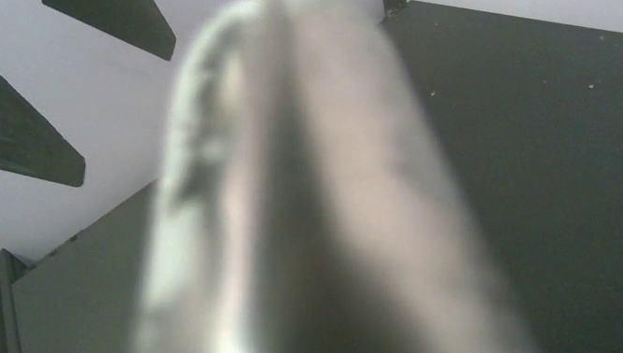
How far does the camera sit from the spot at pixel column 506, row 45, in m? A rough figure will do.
0.53 m

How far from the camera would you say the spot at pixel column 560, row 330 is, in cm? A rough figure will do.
28 cm

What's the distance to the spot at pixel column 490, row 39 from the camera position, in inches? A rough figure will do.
22 in

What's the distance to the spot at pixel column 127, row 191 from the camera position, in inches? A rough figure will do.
23 in

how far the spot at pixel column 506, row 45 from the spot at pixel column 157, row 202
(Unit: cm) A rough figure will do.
49 cm

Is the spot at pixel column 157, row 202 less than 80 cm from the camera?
Yes

